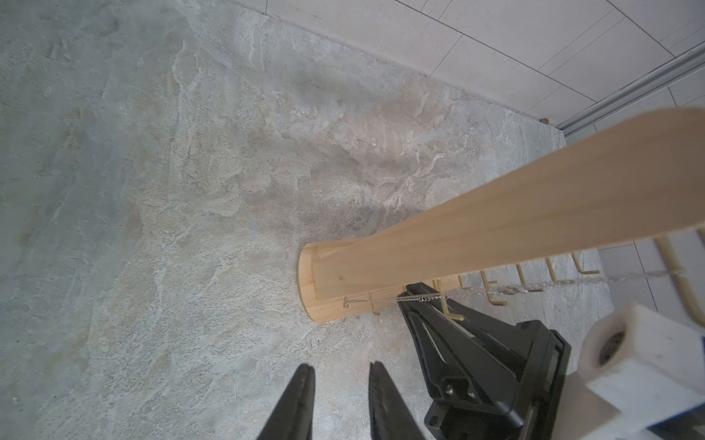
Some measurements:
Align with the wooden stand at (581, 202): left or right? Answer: right
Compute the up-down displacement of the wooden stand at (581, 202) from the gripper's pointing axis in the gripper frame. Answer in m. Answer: up 0.064
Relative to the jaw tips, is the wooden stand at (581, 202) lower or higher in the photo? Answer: higher
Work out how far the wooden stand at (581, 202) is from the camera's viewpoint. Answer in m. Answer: 0.066
